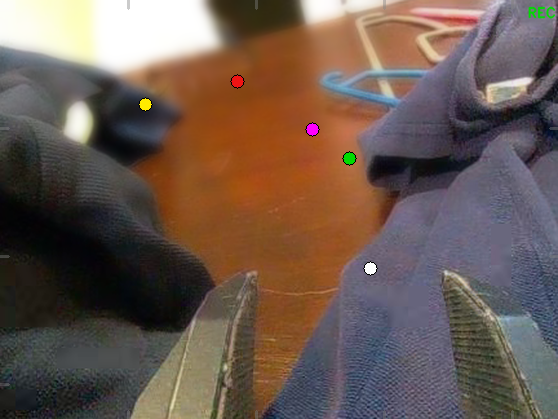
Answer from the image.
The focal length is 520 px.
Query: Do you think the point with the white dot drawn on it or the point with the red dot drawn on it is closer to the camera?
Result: point with the white dot drawn on it
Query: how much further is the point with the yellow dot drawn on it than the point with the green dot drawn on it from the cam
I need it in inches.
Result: 5.5
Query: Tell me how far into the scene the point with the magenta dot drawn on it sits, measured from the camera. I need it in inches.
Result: 17.7
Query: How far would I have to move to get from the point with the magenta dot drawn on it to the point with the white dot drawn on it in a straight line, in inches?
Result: 9.6
